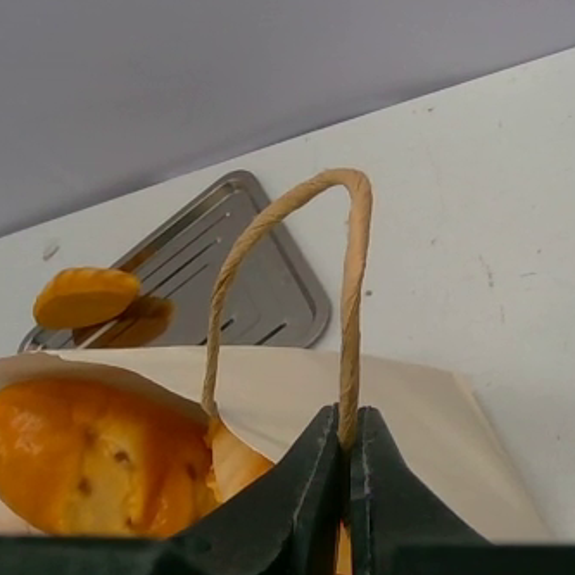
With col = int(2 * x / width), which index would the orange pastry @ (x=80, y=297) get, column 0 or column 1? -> column 0
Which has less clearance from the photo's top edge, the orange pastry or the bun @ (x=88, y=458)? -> the orange pastry
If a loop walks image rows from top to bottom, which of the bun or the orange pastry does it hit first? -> the orange pastry
